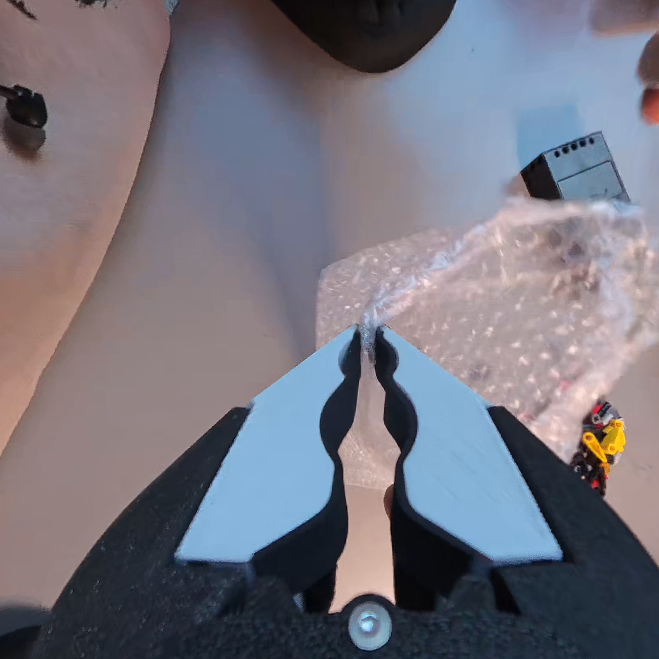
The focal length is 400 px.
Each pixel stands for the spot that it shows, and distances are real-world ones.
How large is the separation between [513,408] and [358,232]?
0.18 metres

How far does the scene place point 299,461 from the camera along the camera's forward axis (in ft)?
0.26

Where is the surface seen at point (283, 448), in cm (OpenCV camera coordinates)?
(-0.9, 2.5, 8.3)

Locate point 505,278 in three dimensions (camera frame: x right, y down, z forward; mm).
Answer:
(126, -35, 272)

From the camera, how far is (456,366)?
0.405ft

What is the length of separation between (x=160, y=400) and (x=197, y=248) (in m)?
0.09

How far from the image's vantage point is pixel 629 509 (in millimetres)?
263

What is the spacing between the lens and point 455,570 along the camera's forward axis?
0.204 ft

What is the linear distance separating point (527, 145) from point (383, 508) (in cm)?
28.2

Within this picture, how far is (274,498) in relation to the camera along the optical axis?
72 millimetres

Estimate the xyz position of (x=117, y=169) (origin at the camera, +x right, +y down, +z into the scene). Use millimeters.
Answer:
(-110, -83, 236)

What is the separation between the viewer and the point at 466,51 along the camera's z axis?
0.30 m

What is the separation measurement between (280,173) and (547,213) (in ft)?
0.61

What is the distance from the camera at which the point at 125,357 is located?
0.784ft

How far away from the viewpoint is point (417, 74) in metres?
0.29

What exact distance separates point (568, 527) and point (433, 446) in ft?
0.09

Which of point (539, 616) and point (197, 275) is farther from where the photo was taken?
point (197, 275)

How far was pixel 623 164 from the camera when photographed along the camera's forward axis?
1.010 feet
